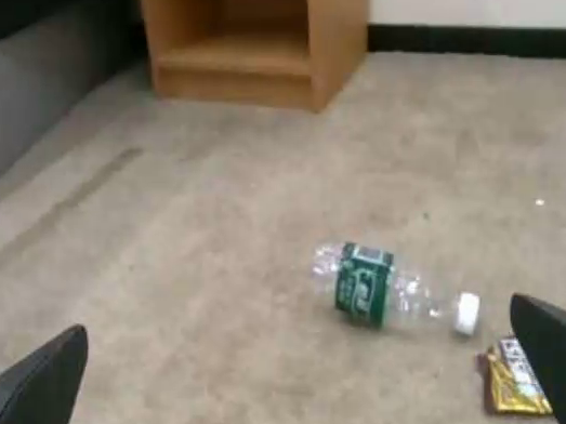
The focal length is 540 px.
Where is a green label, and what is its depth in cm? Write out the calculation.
Position in the image: (378, 285)
Opposite edges: (335, 281), (388, 289)
Apparent size = √((388 − 335)² + (289 − 281)²) = 54 px
Physical size ≈ 5.5 cm
Depth = focal length × physical size / apparent size = 540 × 5.5 / 54 = 55.0 cm
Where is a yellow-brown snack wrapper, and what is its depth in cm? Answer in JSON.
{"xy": [516, 382], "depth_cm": 50.3}
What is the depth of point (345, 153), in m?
0.91
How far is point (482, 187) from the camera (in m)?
0.78
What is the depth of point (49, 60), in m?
1.12
